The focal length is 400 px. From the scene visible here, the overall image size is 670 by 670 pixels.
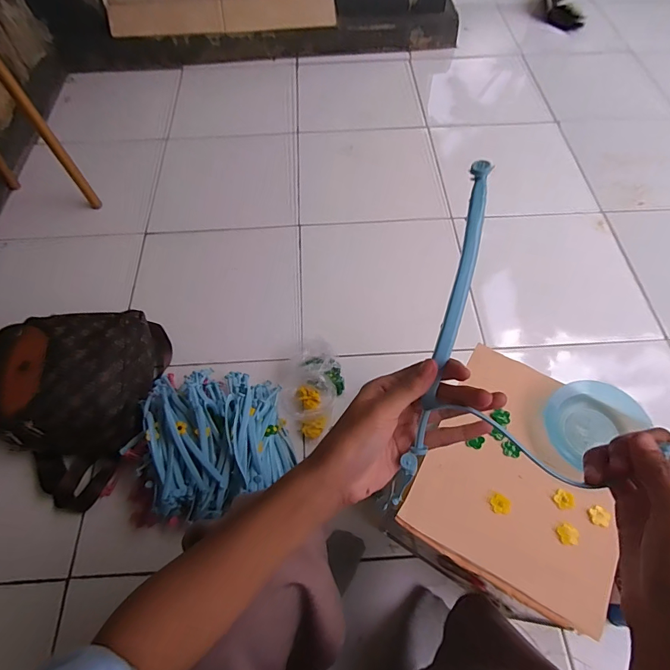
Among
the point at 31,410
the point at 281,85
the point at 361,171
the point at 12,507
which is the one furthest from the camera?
the point at 281,85

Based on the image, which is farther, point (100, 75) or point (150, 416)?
point (100, 75)

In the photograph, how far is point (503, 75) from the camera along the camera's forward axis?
1.708m

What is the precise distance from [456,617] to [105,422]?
59.8cm

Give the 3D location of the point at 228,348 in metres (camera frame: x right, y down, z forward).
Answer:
(-0.276, 0.045, 1.054)

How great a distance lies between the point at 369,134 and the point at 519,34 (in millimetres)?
914

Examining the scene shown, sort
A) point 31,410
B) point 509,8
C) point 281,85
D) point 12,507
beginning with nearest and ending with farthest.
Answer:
1. point 31,410
2. point 12,507
3. point 281,85
4. point 509,8

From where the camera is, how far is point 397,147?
3.831ft

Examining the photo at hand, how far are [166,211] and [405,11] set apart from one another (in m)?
1.023

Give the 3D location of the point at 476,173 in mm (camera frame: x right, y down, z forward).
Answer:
(97, -107, 287)

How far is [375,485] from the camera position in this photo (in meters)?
0.276

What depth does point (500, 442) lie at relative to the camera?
498 millimetres

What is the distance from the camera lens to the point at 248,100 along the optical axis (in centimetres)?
132.4

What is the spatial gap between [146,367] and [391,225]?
25.61 inches

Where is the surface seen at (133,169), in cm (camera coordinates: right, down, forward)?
(-54.8, -44.0, 115.7)

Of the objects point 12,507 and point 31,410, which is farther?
point 12,507

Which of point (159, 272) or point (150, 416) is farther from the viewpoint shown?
point (159, 272)

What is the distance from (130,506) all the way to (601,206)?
50.67 inches

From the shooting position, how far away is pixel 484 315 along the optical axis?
49.40 inches

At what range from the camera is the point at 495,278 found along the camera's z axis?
4.051ft

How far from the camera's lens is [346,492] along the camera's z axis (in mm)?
265

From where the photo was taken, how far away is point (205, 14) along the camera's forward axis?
136.0 centimetres

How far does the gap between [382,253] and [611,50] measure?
126.5 cm
